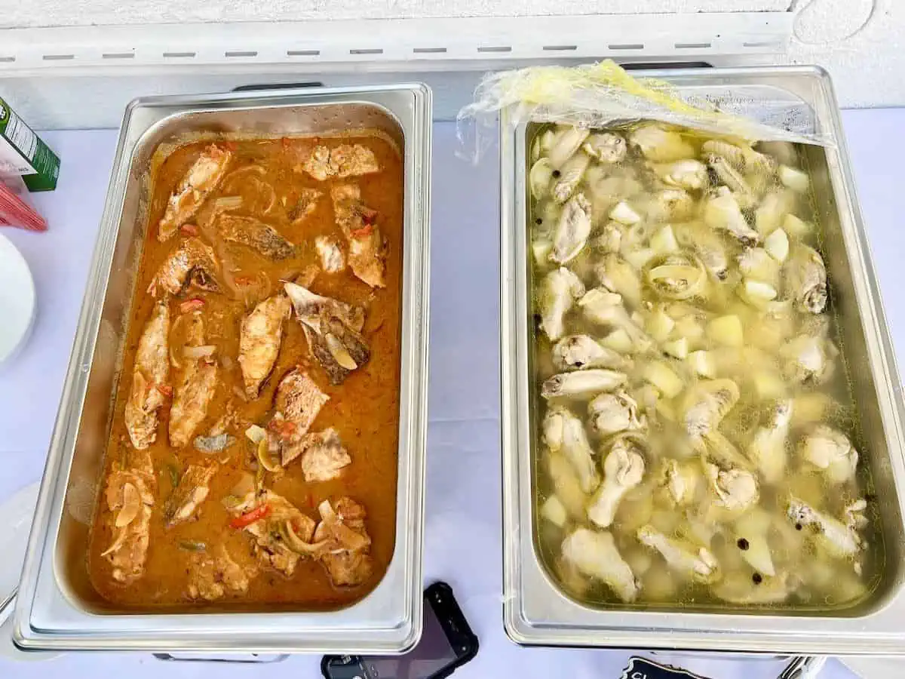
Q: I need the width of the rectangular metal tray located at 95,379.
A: 0.318m
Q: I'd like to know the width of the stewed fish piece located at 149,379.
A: 0.033m
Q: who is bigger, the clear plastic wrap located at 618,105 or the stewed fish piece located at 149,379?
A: the clear plastic wrap
